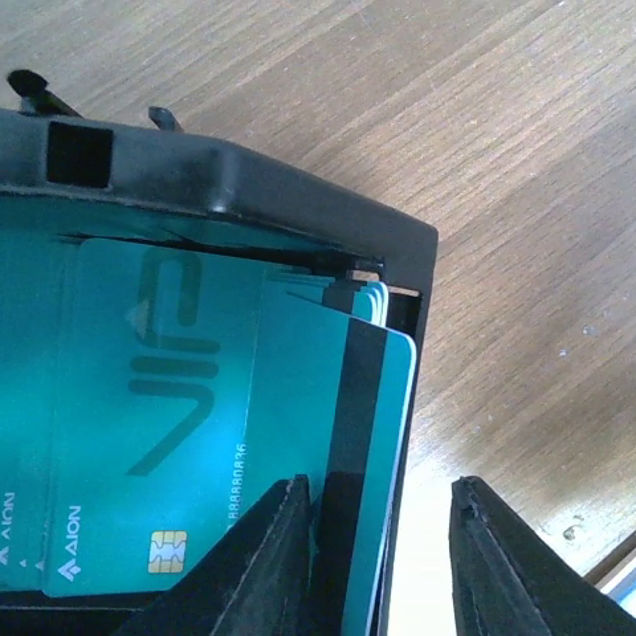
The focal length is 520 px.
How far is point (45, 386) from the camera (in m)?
0.11
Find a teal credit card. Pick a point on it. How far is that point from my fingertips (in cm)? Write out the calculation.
Where the fingertips would meet: at (379, 510), depth ≈ 9.5 cm
Teal credit card: at (163, 321), depth ≈ 11.1 cm
Ahead = object depth - fingertip depth = 11.1 - 9.5 = 1.6 cm
Right of the fingertips ≈ -4.6 cm
Down from the fingertips ≈ -3.5 cm
Straight-line distance = √(ahead² + right² + down²) = √(1.6² + (-4.6)² + (-3.5)²) = 6.0 cm
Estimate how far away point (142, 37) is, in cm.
13.0
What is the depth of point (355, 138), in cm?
14.0
